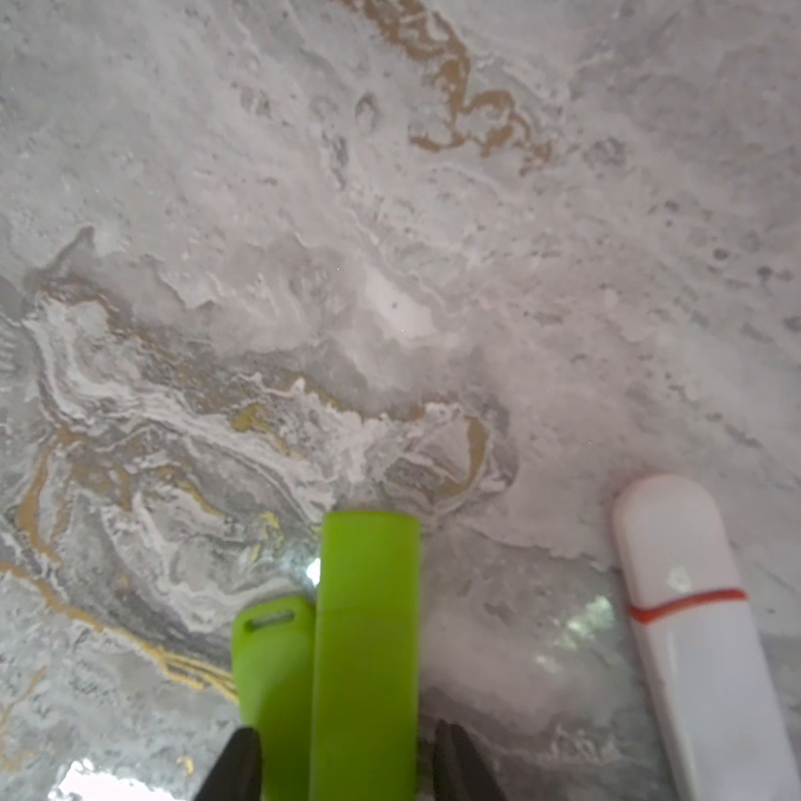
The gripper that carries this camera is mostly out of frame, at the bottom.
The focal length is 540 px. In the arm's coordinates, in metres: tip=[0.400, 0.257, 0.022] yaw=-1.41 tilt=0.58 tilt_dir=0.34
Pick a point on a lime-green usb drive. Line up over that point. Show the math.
Lime-green usb drive: at (364, 696)
Where the gripper would land: (346, 759)
Offset right in the picture ≈ 0.003 m
Offset up in the picture ≈ 0.013 m
Picture right, in the arm's axes = (cos(yaw), sin(yaw)) = (cos(-1.41), sin(-1.41)) = (0.160, -0.987)
Picture up, in the arm's axes = (-sin(yaw), cos(yaw)) = (0.987, 0.160)
Move = offset right · picture right + offset up · picture up = 0.003 · (0.160, -0.987) + 0.013 · (0.987, 0.160) = (0.013, -0.001) m
Target = tip + move = (0.400, 0.257) + (0.013, -0.001) = (0.413, 0.256) m
Length of the move = √(0.013² + (-0.001)²) = 0.013 m
Lined up to begin with (within 0.02 m)? 0.013 < 0.02, so yes
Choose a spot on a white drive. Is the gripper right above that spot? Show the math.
White drive: at (705, 655)
Where the gripper would land: (346, 759)
Offset right in the picture ≈ 0.060 m
Offset up in the picture ≈ 0.020 m
Picture right, in the arm's axes = (cos(yaw), sin(yaw)) = (cos(-1.41), sin(-1.41)) = (0.160, -0.987)
Picture up, in the arm's axes = (-sin(yaw), cos(yaw)) = (0.987, 0.160)
Move = offset right · picture right + offset up · picture up = 0.060 · (0.160, -0.987) + 0.020 · (0.987, 0.160) = (0.029, -0.056) m
Target = tip + move = (0.400, 0.257) + (0.029, -0.056) = (0.429, 0.201) m
Length of the move = √(0.029² + (-0.056)²) = 0.063 m
Lined up (within 0.02 m)? 0.063 ≥ 0.02, so no
